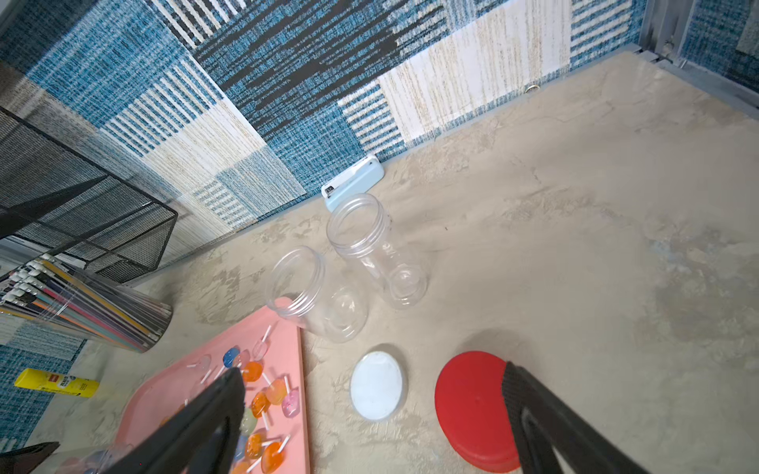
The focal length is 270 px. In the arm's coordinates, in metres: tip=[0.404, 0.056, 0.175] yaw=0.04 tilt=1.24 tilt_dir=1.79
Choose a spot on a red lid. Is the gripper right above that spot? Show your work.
Red lid: pixel (473, 405)
Where the gripper would land: (462, 437)
Offset right in the image ≈ 0.011 m
Offset up in the image ≈ 0.017 m
Image right, in the arm's axes = (cos(yaw), sin(yaw)) = (cos(0.04), sin(0.04)) = (0.999, 0.040)
Image up, in the arm's axes = (-sin(yaw), cos(yaw)) = (-0.040, 0.999)
Move = offset right × image right + offset up × image up = 0.011 × (0.999, 0.040) + 0.017 × (-0.040, 0.999) = (0.010, 0.017) m
Target = tip + move = (0.404, 0.056) + (0.010, 0.017) = (0.414, 0.073) m
Distance to move = √(0.010² + 0.017²) = 0.01972 m
Lined up (within 0.02 m)? 0.01972 < 0.02, so yes
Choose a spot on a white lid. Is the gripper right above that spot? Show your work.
White lid: pixel (376, 386)
Where the gripper would land: (462, 437)
Offset right in the image ≈ -0.075 m
Offset up in the image ≈ 0.041 m
Image right, in the arm's axes = (cos(yaw), sin(yaw)) = (cos(0.04), sin(0.04)) = (0.999, 0.040)
Image up, in the arm's axes = (-sin(yaw), cos(yaw)) = (-0.040, 0.999)
Move = offset right × image right + offset up × image up = -0.075 × (0.999, 0.040) + 0.041 × (-0.040, 0.999) = (-0.077, 0.038) m
Target = tip + move = (0.404, 0.056) + (-0.077, 0.038) = (0.327, 0.094) m
Distance to move = √((-0.077)² + 0.038²) = 0.086 m
Lined up (within 0.02 m)? 0.086 ≥ 0.02, so no
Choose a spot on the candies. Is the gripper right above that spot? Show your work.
Candies: pixel (252, 372)
Where the gripper would land: (462, 437)
Offset right in the image ≈ -0.244 m
Offset up in the image ≈ 0.073 m
Image right, in the arm's axes = (cos(yaw), sin(yaw)) = (cos(0.04), sin(0.04)) = (0.999, 0.040)
Image up, in the arm's axes = (-sin(yaw), cos(yaw)) = (-0.040, 0.999)
Move = offset right × image right + offset up × image up = -0.244 × (0.999, 0.040) + 0.073 × (-0.040, 0.999) = (-0.247, 0.063) m
Target = tip + move = (0.404, 0.056) + (-0.247, 0.063) = (0.157, 0.119) m
Distance to move = √((-0.247)² + 0.063²) = 0.255 m
Lined up (within 0.02 m)? 0.255 ≥ 0.02, so no
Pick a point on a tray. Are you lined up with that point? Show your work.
Tray: pixel (165, 394)
Where the gripper would land: (462, 437)
Offset right in the image ≈ -0.413 m
Offset up in the image ≈ 0.066 m
Image right, in the arm's axes = (cos(yaw), sin(yaw)) = (cos(0.04), sin(0.04)) = (0.999, 0.040)
Image up, in the arm's axes = (-sin(yaw), cos(yaw)) = (-0.040, 0.999)
Move = offset right × image right + offset up × image up = -0.413 × (0.999, 0.040) + 0.066 × (-0.040, 0.999) = (-0.415, 0.049) m
Target = tip + move = (0.404, 0.056) + (-0.415, 0.049) = (-0.011, 0.105) m
Distance to move = √((-0.415)² + 0.049²) = 0.418 m
Lined up (within 0.02 m)? 0.418 ≥ 0.02, so no
